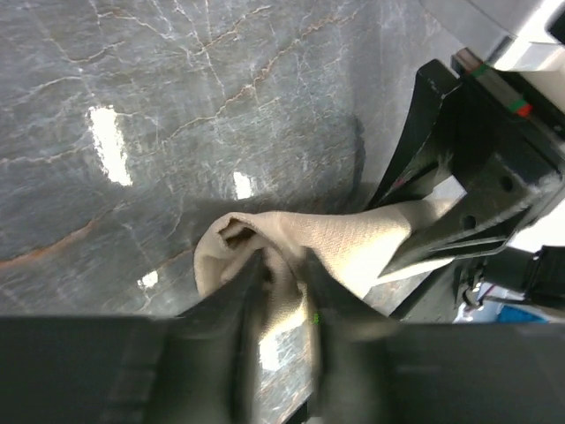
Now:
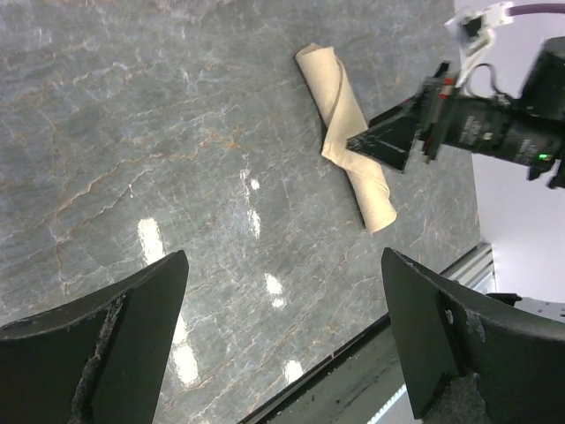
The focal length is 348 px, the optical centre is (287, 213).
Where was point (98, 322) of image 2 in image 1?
on the gripper
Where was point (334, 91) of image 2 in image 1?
out of view
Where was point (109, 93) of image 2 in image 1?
out of view
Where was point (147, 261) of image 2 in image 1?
[101, 166]
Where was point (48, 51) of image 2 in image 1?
out of view
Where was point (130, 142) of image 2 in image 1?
out of view
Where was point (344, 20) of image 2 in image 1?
out of view
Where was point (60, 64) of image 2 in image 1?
out of view
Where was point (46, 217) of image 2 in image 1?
out of view
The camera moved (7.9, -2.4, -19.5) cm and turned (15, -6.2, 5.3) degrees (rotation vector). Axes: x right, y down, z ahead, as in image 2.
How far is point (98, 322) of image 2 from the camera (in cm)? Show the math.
In image 1: it moves with the camera, so can't triangulate
Estimated depth ≈ 7.9 cm
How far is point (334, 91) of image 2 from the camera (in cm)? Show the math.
In image 1: out of view, so can't triangulate
Estimated depth ≈ 43.4 cm
